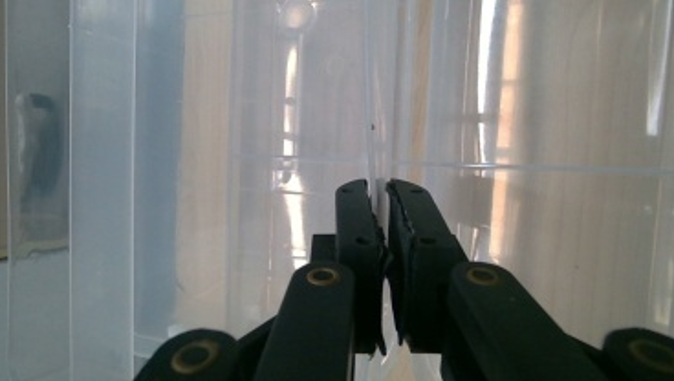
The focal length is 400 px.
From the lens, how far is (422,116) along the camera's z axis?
282 millimetres

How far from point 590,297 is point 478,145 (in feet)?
0.379

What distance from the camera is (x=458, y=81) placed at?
269 millimetres

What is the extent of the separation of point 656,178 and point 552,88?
0.077 meters

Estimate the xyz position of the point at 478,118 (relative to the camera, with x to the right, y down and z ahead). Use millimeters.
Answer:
(95, -48, 265)

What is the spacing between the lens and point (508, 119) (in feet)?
0.841

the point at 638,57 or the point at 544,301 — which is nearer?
the point at 638,57

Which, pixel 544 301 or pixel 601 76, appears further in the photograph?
pixel 544 301

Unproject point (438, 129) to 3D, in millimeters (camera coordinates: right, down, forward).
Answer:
(71, -43, 277)

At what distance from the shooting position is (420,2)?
0.909 feet

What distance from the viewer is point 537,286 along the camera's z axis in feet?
0.834

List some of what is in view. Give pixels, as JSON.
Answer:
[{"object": "lid", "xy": [370, 108]}]

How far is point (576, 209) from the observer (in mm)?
242

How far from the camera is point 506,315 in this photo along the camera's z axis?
6.2 cm

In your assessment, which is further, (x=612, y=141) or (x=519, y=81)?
(x=519, y=81)

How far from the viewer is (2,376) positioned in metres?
1.049

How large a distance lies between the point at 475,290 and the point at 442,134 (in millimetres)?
221

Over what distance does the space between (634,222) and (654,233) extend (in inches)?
0.44
